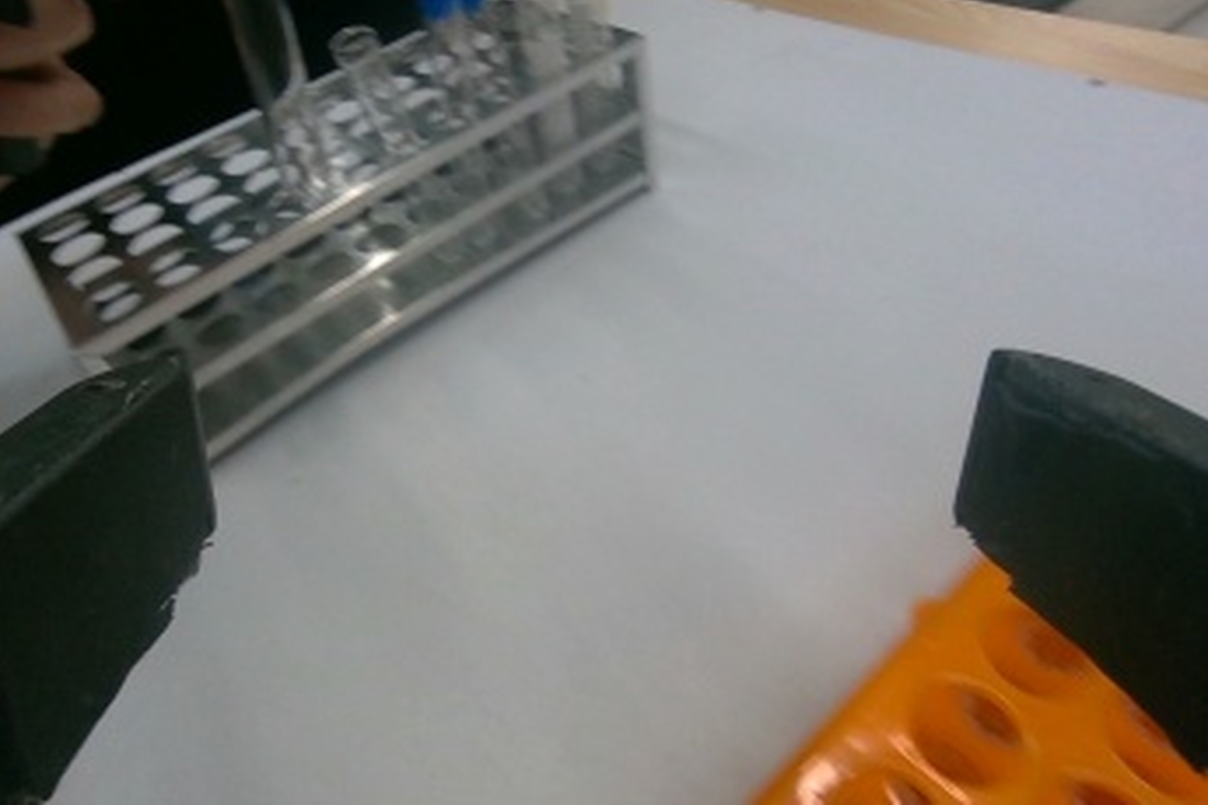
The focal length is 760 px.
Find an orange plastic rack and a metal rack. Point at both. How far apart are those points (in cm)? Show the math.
Orange plastic rack: pixel (989, 722), depth ~ 13.7 cm
Metal rack: pixel (190, 264), depth ~ 25.7 cm
Gap in the image plane ~ 22.3 cm
Depth gap = 25.7 - 13.7 = 12.0 cm
Distance = sqrt(gap in the image plane**2 + depth gap**2) = sqrt(22.3**2 + 12.0**2) = 25.3 cm
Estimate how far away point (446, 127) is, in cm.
28.8
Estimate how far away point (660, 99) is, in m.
0.420
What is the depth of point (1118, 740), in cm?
13.1
